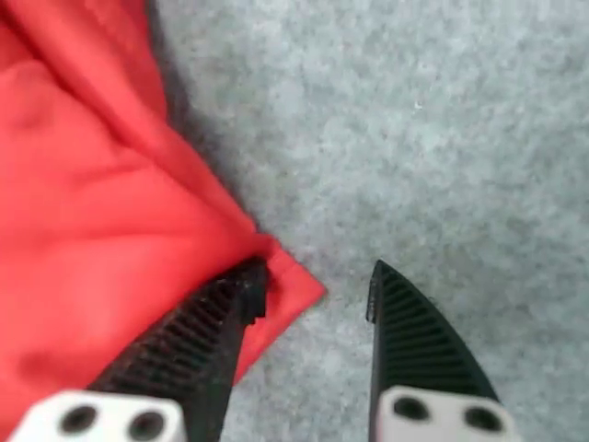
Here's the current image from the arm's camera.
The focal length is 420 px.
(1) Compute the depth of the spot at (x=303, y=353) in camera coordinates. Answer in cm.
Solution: The estimated depth of the spot at (x=303, y=353) from the camera is 12.9 centimetres.
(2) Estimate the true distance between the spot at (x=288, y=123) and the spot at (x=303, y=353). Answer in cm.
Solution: The Euclidean distance from the spot at (x=288, y=123) to the spot at (x=303, y=353) measures 7.0 centimetres.
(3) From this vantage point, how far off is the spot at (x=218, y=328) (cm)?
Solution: The distance between the lens and the spot at (x=218, y=328) is 10.0 centimetres.
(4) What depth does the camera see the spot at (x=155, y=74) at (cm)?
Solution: The distance between the lens and the spot at (x=155, y=74) is 10.6 centimetres.
